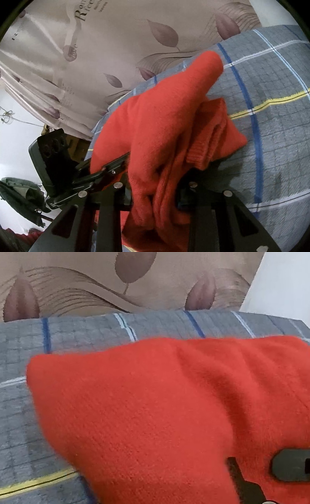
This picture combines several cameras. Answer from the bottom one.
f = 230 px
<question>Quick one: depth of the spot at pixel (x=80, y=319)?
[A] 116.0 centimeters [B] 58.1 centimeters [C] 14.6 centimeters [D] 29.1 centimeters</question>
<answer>D</answer>
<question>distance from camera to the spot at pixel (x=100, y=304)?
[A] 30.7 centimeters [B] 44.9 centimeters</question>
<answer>A</answer>
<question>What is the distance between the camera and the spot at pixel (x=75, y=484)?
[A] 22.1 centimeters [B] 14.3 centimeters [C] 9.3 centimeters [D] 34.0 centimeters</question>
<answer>B</answer>
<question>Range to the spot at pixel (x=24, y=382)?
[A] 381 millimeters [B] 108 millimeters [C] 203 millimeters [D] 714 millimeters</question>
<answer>C</answer>
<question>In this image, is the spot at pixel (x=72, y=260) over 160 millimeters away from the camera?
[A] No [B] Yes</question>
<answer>B</answer>
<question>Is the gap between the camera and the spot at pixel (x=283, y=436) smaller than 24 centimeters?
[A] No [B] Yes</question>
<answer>B</answer>
